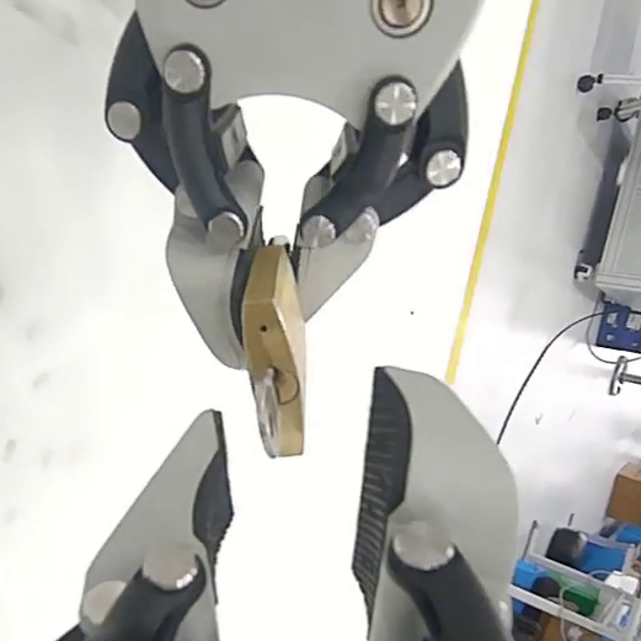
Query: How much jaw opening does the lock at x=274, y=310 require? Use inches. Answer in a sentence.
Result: For the lock at x=274, y=310, the width is 0.6 in.
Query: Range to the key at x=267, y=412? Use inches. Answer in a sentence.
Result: Seen from the camera, the key at x=267, y=412 lies at a depth of 5.8 in.
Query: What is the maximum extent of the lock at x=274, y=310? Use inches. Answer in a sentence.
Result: At full length, the lock at x=274, y=310 measures close to 2.1 in.
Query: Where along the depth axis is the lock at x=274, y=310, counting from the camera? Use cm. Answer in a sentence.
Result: The distance between the lens and the lock at x=274, y=310 is 13.5 cm.
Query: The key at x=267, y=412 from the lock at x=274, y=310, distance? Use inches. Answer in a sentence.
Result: Measured point to point, the key at x=267, y=412 and the lock at x=274, y=310 are 1.1 in apart.
